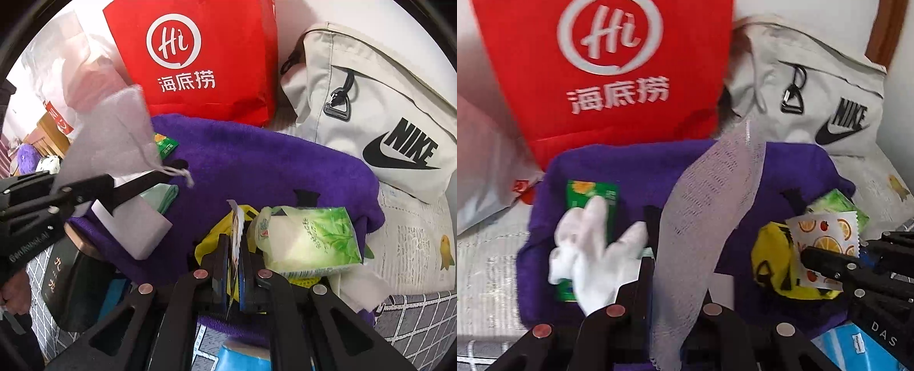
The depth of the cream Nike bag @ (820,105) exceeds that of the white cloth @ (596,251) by 0.108 meters.
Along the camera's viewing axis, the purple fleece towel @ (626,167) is 0.244 meters out.
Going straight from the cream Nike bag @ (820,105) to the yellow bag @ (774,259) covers 0.210 meters.
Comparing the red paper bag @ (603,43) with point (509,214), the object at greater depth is point (509,214).
